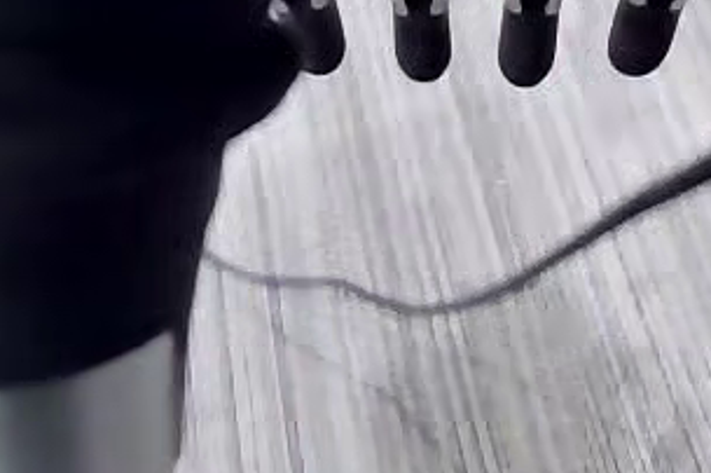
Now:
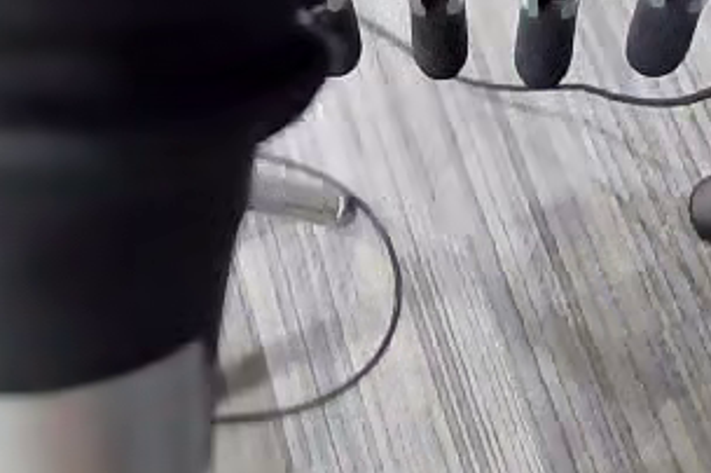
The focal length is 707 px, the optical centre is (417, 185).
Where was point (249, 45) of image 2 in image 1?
on the gripper
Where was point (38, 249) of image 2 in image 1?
on the gripper
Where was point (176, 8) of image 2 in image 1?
on the gripper
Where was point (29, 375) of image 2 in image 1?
on the gripper
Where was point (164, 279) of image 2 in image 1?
on the gripper
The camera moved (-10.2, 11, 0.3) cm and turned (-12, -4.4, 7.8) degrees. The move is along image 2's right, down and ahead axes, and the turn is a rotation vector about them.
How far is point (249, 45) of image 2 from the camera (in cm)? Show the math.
Same point in image 1: it moves with the camera, so can't triangulate
Depth by eye ≈ 6.0 cm
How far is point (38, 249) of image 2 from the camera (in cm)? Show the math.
Same point in image 1: it moves with the camera, so can't triangulate
Depth by eye ≈ 5.9 cm
